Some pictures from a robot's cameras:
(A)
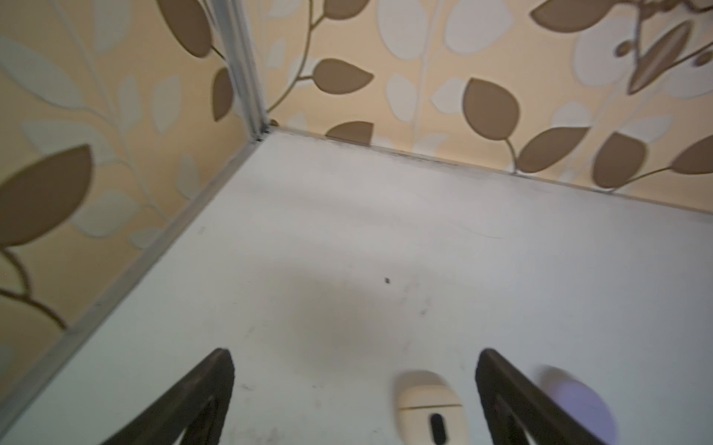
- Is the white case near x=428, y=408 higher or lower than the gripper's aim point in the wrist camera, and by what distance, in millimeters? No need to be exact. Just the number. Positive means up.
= -124
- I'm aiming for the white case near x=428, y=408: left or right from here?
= right
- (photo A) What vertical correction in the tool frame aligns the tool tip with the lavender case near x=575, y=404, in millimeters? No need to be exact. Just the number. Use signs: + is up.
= -132
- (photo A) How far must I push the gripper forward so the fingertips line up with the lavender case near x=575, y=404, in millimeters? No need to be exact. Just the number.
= 58
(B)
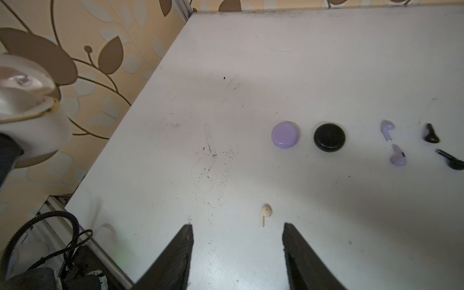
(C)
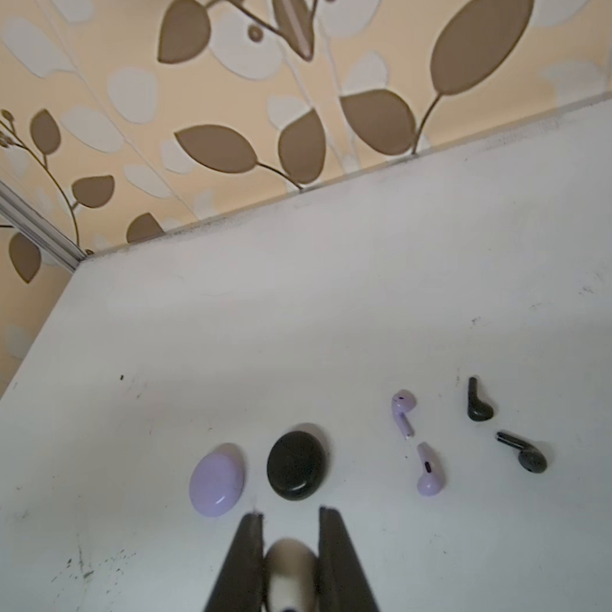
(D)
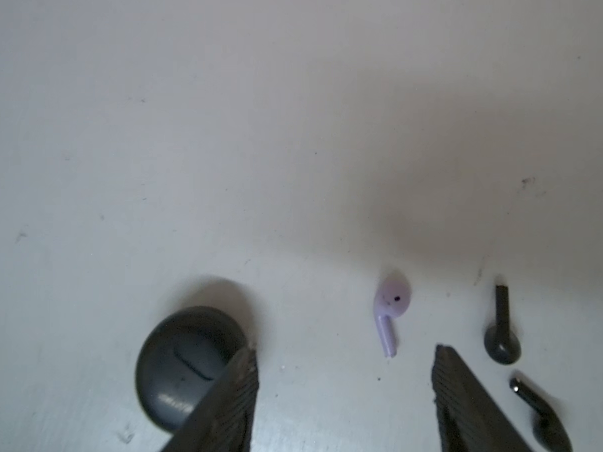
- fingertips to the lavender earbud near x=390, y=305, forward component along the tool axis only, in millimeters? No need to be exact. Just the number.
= 58
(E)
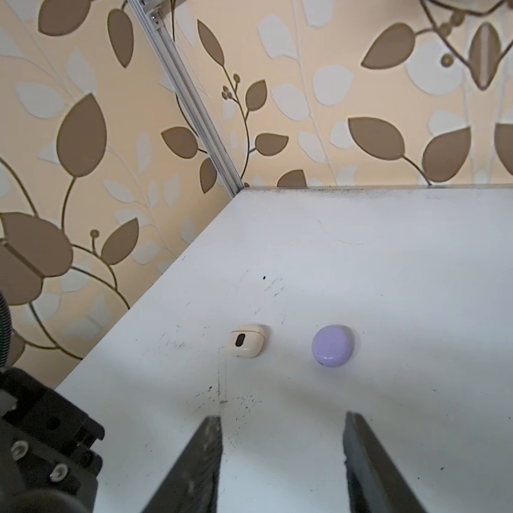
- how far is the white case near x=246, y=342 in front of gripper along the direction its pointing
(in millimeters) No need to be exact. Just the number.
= 267
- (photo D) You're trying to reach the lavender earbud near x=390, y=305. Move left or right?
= right
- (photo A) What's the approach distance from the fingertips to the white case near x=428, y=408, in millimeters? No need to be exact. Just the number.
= 52
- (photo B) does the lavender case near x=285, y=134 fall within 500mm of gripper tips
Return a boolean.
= True
